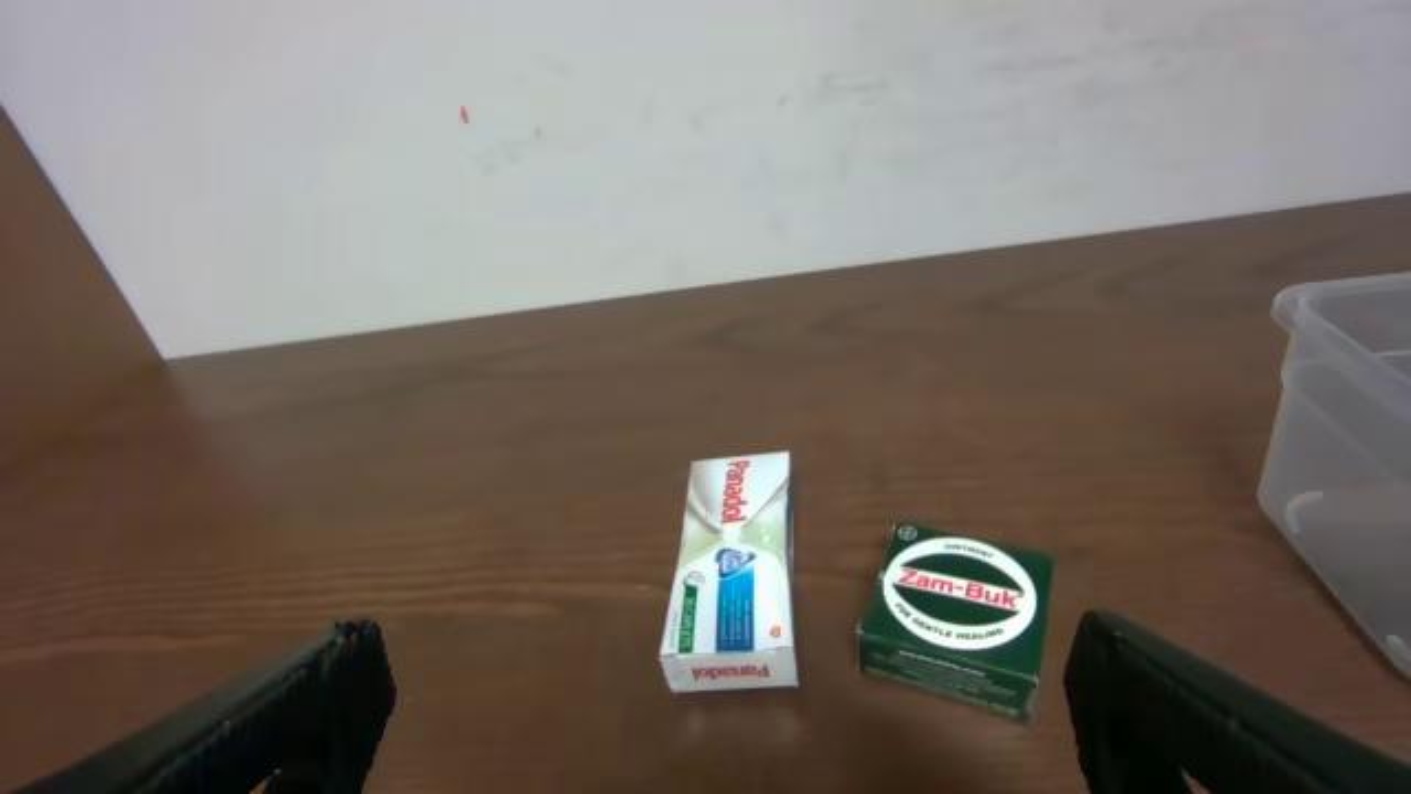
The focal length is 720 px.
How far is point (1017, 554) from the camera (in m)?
0.279
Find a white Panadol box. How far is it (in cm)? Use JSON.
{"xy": [728, 640], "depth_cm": 26.7}
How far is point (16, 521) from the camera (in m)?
0.458
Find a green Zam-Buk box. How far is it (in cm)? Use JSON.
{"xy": [957, 614], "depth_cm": 26.3}
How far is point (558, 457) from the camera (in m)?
0.431
